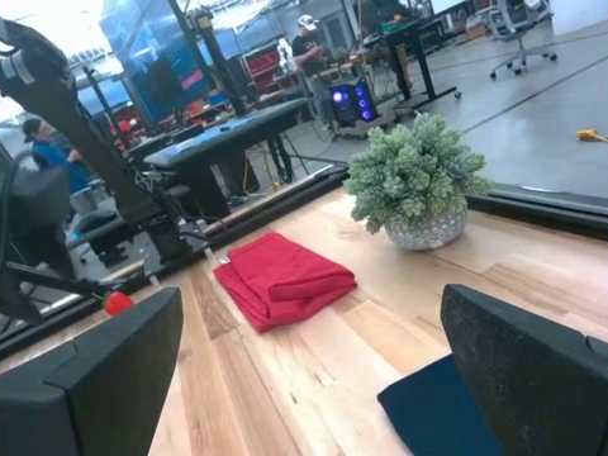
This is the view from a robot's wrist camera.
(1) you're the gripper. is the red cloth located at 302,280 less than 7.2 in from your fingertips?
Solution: no
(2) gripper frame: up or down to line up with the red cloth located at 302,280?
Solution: down
